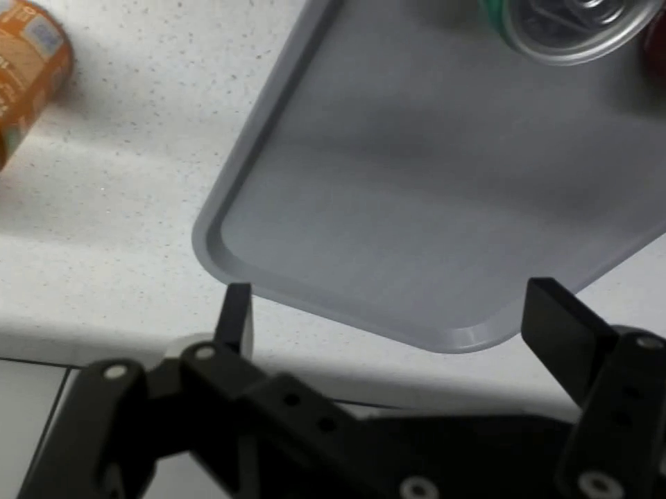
Operator: How do the surface at (55,401) and the surface at (195,150) compare, which is closer to the camera?
Robot: the surface at (195,150)
Operator: Estimate how far from the lens the surface at (82,185) is.
Robot: approximately 356 mm
Operator: In this image, which is closer: the surface at (18,277) or the surface at (520,376)?
Robot: the surface at (18,277)
Operator: I'd like to know the distance between the surface at (82,185) and the surface at (221,82).
Robot: approximately 137 mm
Operator: how far apart the surface at (55,401) and the surface at (195,150)
Robot: approximately 333 mm
Operator: Depth reading at the surface at (221,82)?
Robot: approximately 304 mm
Operator: How far is the surface at (520,376) located from the surface at (47,91)?
Robot: approximately 516 mm
Operator: I want to know how far the surface at (47,91) is from the camera.
Robot: approximately 257 mm
